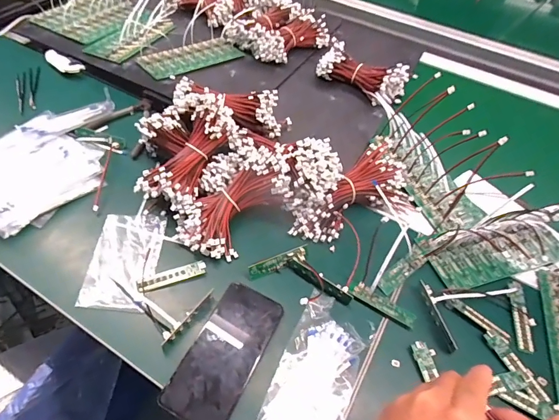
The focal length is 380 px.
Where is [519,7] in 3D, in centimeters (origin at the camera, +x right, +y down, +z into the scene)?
(68.1, -57.7, 115.1)

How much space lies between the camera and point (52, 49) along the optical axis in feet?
2.213

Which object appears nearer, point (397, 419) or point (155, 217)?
point (397, 419)

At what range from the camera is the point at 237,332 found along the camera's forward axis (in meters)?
0.419

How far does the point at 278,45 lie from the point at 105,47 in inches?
12.70

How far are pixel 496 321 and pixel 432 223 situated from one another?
144mm

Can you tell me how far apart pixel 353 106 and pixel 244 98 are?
0.211 m

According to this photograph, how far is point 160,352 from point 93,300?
0.338 ft

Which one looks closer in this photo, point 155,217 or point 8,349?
point 155,217

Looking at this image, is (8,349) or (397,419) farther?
(8,349)

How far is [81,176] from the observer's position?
0.508 m

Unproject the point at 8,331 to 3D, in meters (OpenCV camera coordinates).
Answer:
(-0.521, 0.232, 0.682)

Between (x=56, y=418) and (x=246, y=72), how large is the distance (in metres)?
0.656

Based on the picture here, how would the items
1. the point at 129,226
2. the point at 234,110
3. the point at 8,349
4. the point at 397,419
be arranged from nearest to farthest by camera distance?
the point at 397,419 → the point at 129,226 → the point at 234,110 → the point at 8,349

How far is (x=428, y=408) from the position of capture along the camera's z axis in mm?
245

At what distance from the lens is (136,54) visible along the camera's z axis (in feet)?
2.189

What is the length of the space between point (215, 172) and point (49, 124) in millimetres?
295

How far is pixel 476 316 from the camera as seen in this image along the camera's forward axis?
18.59 inches

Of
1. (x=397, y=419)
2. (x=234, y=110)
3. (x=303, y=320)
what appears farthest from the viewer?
(x=234, y=110)

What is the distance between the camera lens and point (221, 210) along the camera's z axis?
484 mm

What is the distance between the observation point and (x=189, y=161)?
0.498 m

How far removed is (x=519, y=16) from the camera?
1196 millimetres

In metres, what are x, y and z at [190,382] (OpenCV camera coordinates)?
(-0.092, 0.177, 0.382)
